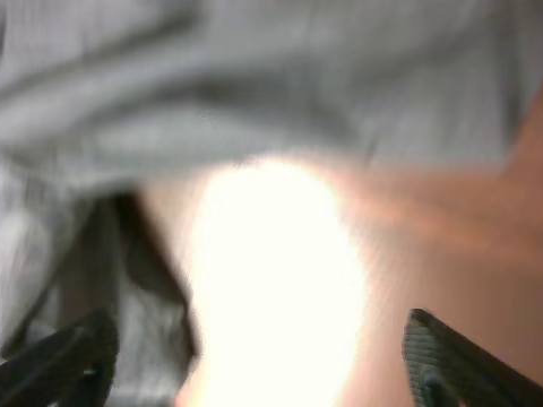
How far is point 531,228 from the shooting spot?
174mm

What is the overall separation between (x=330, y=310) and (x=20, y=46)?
0.819 feet

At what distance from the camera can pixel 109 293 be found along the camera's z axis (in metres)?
0.264

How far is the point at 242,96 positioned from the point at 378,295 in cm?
13.4

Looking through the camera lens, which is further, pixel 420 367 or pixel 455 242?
pixel 455 242

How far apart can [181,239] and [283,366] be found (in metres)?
0.113

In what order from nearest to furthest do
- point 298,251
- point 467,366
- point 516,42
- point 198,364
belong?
point 467,366 → point 516,42 → point 298,251 → point 198,364

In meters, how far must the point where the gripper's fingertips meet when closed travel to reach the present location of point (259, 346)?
0.170

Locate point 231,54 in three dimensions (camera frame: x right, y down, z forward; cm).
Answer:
(-2.0, -7.5, 18.5)

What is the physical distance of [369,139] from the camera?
181 millimetres

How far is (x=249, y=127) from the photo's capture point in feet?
0.645

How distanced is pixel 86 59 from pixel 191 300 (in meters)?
0.167

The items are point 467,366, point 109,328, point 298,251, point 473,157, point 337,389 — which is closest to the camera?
point 467,366

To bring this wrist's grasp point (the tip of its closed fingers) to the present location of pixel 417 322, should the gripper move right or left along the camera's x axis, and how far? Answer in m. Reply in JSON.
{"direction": "right", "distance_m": 0.038}

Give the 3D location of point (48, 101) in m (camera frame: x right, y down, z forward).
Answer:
(-0.143, -0.065, 0.228)

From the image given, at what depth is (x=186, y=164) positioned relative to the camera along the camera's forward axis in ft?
0.709

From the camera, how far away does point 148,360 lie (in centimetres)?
27.5

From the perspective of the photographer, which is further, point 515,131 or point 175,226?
point 175,226

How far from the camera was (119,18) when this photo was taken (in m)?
0.195

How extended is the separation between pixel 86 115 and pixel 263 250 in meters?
0.138

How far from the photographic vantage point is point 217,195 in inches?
8.56

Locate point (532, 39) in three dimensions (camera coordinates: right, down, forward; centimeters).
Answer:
(10.5, -6.6, 14.9)

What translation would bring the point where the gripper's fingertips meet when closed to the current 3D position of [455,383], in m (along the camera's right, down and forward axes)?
(0.039, 0.001, -0.022)

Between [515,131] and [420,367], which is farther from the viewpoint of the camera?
[515,131]

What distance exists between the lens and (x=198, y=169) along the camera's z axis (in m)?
0.214

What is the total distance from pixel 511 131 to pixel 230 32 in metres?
0.138

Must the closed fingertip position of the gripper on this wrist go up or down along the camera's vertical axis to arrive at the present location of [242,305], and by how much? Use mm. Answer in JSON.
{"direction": "down", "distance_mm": 33}
